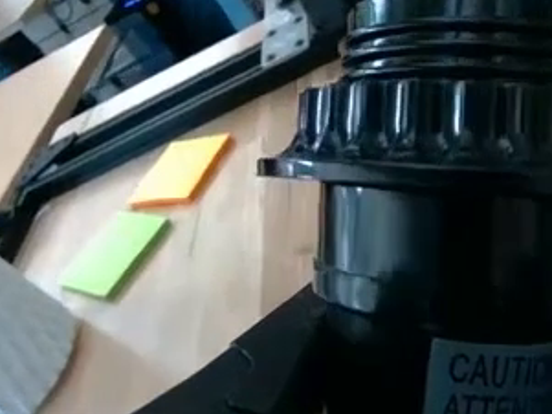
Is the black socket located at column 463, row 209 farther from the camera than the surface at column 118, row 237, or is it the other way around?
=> surface at column 118, row 237
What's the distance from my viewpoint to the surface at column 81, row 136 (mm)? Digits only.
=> 697
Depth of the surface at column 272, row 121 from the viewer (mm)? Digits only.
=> 529
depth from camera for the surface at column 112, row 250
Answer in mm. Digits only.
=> 513
